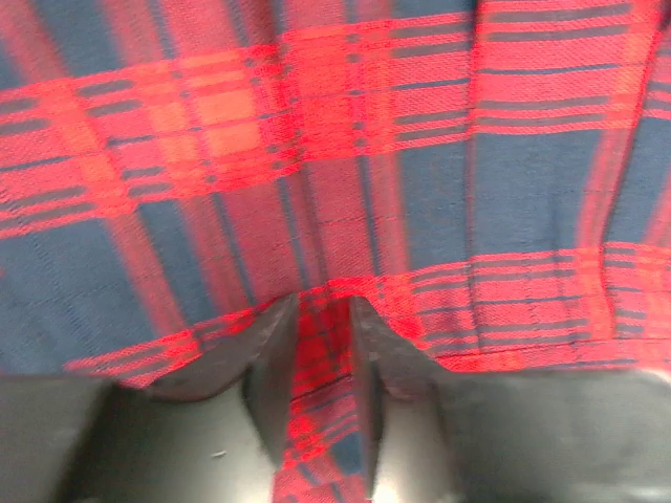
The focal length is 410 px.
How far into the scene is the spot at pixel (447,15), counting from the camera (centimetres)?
roughly 12.3 cm
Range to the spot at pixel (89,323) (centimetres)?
roughly 13.8 cm
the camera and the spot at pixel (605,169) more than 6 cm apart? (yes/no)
yes
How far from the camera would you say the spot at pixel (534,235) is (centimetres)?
roughly 15.2 cm
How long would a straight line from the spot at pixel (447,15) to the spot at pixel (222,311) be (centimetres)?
roughly 11.9 cm
